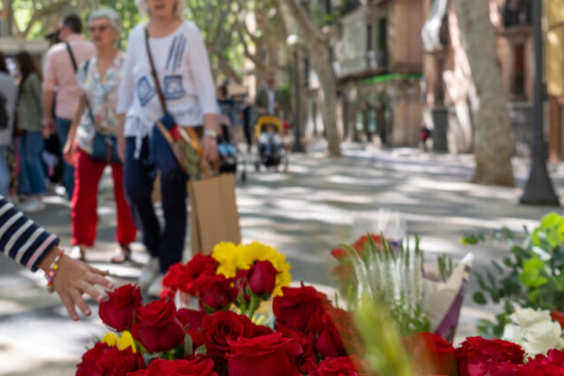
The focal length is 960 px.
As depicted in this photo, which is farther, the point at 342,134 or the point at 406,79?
the point at 342,134

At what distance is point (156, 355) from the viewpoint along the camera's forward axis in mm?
1862

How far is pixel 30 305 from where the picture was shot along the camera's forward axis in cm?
568

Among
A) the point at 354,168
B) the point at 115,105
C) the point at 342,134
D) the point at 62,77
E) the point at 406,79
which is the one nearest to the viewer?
the point at 115,105

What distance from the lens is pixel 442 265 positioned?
3215 mm

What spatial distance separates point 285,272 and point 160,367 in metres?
1.12

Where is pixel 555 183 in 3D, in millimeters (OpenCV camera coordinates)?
(5288, -103, 19134)

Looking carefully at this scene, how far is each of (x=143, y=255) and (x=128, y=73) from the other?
6.67ft

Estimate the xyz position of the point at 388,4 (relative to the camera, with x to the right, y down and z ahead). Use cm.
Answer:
(544, -939, 4919)

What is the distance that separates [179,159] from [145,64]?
68 cm

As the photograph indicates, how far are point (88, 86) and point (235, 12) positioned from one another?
110 ft

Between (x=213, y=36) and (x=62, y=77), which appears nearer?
(x=62, y=77)

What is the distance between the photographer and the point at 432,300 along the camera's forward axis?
305cm

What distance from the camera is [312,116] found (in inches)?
2814

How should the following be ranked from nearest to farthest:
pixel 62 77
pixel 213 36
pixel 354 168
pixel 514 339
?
pixel 514 339 < pixel 62 77 < pixel 354 168 < pixel 213 36

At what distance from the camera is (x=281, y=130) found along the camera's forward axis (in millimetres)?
18301

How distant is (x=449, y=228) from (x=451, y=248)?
54.3 inches

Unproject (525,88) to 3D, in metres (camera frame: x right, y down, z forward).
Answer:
(8.26, -3.40, 33.27)

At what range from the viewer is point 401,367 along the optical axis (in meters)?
0.41

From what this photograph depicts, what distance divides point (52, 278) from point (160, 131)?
12.7 ft

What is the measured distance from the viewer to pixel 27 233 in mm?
2065

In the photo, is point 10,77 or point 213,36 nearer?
point 10,77

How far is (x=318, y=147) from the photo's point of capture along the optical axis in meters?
42.8
